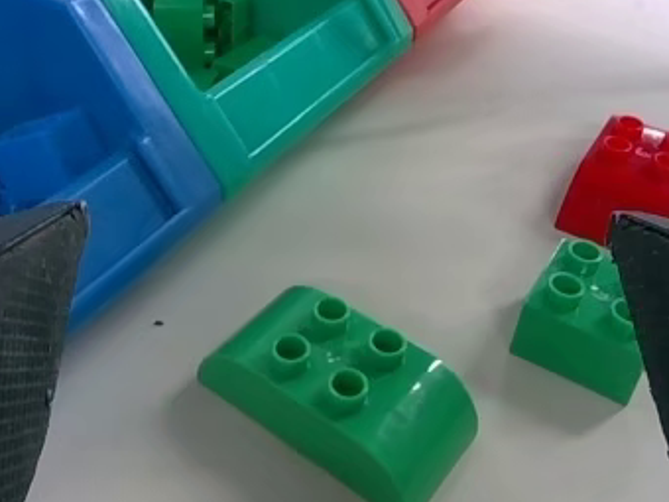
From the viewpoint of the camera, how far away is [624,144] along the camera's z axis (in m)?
0.254

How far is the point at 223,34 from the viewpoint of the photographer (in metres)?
0.308

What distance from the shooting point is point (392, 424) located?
0.582ft

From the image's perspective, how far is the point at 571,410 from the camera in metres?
0.208

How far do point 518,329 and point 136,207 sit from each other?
106 millimetres

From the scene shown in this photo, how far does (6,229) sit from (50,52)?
0.138m

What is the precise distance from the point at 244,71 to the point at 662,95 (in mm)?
193

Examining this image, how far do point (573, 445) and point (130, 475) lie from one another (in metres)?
0.108

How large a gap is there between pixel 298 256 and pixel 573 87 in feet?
0.528

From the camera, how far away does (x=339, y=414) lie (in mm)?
176

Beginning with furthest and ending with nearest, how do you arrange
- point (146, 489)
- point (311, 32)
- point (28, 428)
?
point (311, 32)
point (146, 489)
point (28, 428)

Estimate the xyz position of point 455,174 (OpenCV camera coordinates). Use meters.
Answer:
(0.044, -0.028, 0.284)

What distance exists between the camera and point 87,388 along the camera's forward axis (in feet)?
0.672

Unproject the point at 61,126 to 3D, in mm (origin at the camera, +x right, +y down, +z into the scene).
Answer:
(-73, -33, 202)

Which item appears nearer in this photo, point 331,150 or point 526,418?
point 526,418

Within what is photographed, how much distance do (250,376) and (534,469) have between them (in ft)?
0.235

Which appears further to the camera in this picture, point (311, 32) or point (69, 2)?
point (311, 32)

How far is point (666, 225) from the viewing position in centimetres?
9.4

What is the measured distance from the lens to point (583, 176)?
0.829ft

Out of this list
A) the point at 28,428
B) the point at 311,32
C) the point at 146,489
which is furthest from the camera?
the point at 311,32

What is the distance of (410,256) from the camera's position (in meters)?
0.249

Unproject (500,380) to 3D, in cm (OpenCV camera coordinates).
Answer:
(4.4, 3.4, 21.4)
